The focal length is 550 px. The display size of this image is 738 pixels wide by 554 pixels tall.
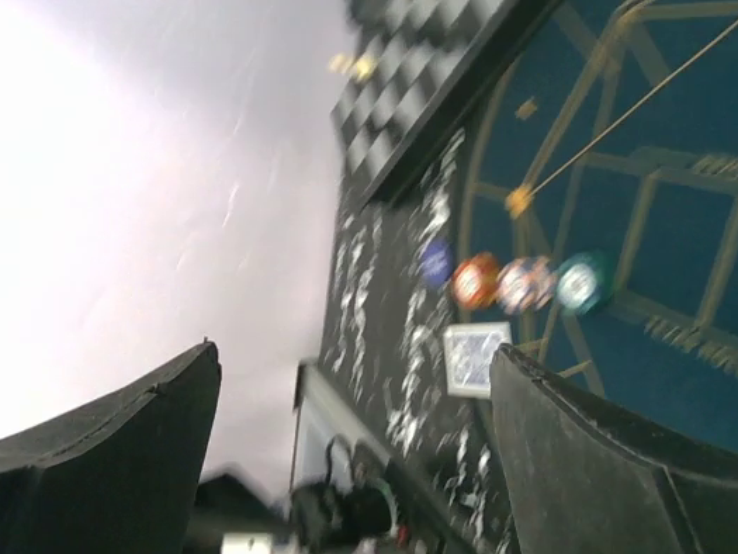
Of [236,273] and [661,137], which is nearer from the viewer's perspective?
[661,137]

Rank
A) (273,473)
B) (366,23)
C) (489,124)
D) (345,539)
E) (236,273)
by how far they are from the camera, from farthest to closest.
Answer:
1. (273,473)
2. (236,273)
3. (366,23)
4. (345,539)
5. (489,124)

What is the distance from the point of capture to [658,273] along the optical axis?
14.53 inches

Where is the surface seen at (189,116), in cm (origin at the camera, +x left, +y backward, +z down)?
(23.4, -71.1, -20.9)

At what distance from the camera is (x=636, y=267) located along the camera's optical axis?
0.38m

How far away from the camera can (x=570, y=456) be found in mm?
92

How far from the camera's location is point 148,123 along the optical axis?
691mm

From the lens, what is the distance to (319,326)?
2.880ft

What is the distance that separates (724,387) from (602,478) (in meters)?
0.31

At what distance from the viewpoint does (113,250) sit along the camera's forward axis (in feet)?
2.38

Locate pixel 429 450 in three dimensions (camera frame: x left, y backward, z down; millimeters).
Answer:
(-67, -615, 194)

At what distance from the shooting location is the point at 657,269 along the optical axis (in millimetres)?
370

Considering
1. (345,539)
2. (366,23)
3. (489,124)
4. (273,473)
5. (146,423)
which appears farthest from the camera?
(273,473)

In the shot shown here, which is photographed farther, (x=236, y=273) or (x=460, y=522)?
(x=236, y=273)

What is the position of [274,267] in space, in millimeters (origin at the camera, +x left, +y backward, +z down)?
(144, -841, -14)

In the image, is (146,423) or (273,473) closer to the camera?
(146,423)

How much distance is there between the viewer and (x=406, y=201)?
0.64 meters

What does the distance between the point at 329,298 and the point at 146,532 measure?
29.06 inches

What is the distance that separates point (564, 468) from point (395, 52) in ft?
1.81

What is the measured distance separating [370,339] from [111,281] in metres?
0.36

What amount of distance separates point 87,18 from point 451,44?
430 millimetres

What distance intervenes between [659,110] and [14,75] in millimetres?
653

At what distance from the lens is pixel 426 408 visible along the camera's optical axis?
61.7cm
